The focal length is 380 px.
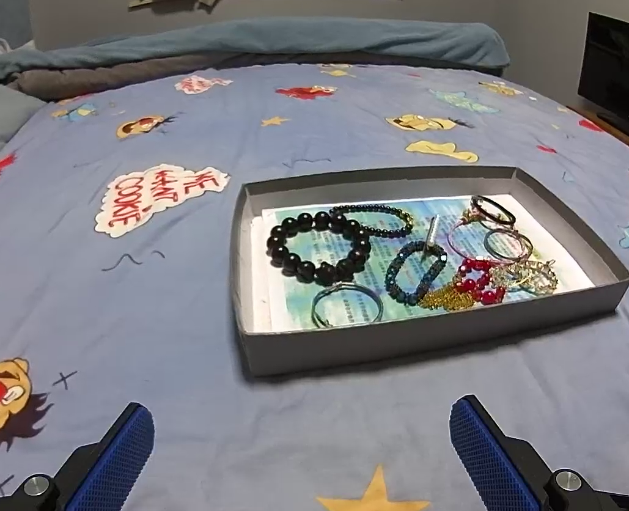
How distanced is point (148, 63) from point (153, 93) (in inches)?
9.74

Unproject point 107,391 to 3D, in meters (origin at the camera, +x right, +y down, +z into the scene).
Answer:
(-0.128, 0.081, 0.196)

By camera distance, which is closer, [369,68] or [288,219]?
[288,219]

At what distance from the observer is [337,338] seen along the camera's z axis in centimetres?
19.6

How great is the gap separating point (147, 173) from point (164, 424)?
34.8 cm

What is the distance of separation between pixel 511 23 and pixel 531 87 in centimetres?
48.8

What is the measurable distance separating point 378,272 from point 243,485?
0.179 meters

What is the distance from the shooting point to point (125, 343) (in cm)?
22.7

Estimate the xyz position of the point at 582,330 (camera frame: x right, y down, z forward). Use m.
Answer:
(0.197, 0.048, 0.221)

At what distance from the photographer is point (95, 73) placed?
906mm

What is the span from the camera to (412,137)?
0.520 metres

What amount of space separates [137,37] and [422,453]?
1298 mm

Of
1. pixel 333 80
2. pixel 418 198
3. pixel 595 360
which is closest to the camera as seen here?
pixel 595 360

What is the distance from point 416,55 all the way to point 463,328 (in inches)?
44.98

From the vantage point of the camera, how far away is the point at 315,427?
0.589ft

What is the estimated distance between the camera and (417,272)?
0.916 feet

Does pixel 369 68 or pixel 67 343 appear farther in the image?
pixel 369 68

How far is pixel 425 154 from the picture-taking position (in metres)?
0.462

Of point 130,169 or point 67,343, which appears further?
point 130,169

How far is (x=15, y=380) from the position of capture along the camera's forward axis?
7.61 inches

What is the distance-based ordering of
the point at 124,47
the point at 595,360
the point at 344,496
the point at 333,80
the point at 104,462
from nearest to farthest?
the point at 104,462 → the point at 344,496 → the point at 595,360 → the point at 333,80 → the point at 124,47

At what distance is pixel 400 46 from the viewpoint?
1.066 m

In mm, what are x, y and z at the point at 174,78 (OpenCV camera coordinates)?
(-369, -489, 891)
